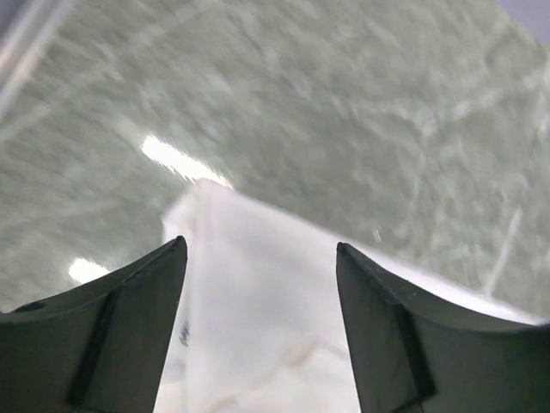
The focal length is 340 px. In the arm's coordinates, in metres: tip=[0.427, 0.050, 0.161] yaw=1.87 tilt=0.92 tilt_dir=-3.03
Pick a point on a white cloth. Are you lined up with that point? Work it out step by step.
White cloth: pixel (259, 344)
Where the gripper would land if lowered vertically: (228, 230)
Offset right in the picture ≈ 0.029 m
Offset up in the picture ≈ -0.103 m
Picture right, in the arm's axes = (cos(yaw), sin(yaw)) = (cos(1.87), sin(1.87)) = (-0.295, 0.956)
Picture up, in the arm's axes = (-sin(yaw), cos(yaw)) = (-0.956, -0.295)
Move = offset right · picture right + offset up · picture up = 0.029 · (-0.295, 0.956) + (-0.103) · (-0.956, -0.295) = (0.090, 0.058) m
New position = tip + move = (0.427, 0.050) + (0.090, 0.058) = (0.517, 0.108) m
Distance to move = √(0.090² + 0.058²) = 0.107 m
Lined up (within 0.02 m)? 0.107 ≥ 0.02, so no
